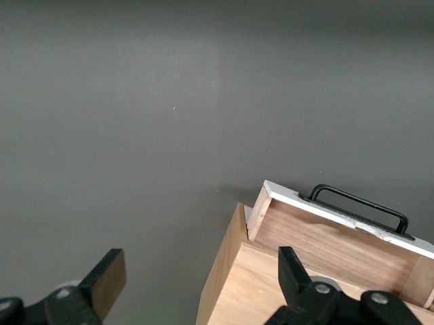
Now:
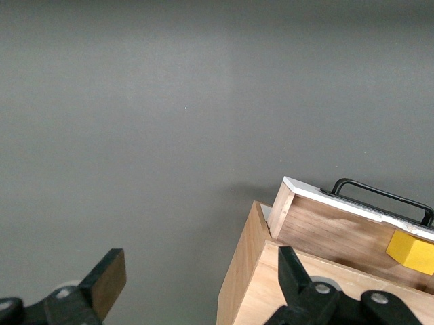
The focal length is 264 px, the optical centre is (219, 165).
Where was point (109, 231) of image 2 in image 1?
[95, 227]
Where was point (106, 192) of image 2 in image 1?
[93, 188]
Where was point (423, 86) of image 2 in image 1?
[407, 96]
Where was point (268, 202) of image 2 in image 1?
[251, 204]
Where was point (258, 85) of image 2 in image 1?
[246, 89]
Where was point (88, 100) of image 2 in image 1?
[78, 97]
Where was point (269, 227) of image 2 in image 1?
[248, 229]
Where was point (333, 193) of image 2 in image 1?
[310, 198]
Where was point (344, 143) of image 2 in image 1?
[329, 149]
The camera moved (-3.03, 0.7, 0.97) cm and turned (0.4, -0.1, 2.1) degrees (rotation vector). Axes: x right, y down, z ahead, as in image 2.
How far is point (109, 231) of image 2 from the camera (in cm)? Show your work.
Same point in image 1: (95, 227)
Lens distortion: small
With the camera's turn undone = (95, 227) rotated by (-0.4, 0.1, -2.1) degrees = (98, 233)
Parallax in x = 98 - 109 = -11 px
Pixels from centre = 98 - 219 = -121 px
Depth = (focal length * move right - pixels from centre * move ahead) / parallax = (264 * (-3.03) - (-121) * 0.97) / (-11) = (-799.92 - (-117.37)) / (-11) = -682.55 / (-11) = 62.0 cm
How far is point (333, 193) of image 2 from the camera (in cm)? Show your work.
Same point in image 1: (310, 198)
Lens distortion: small
With the camera's turn undone = (310, 198) rotated by (-0.4, 0.1, -2.1) degrees = (312, 197)
Parallax in x = 312 - 333 = -21 px
Pixels from centre = 312 - 219 = 93 px
Depth = (focal length * move right - pixels from centre * move ahead) / parallax = (264 * (-3.03) - 93 * 0.97) / (-21) = (-799.92 - 90.21) / (-21) = -890.13 / (-21) = 42.4 cm
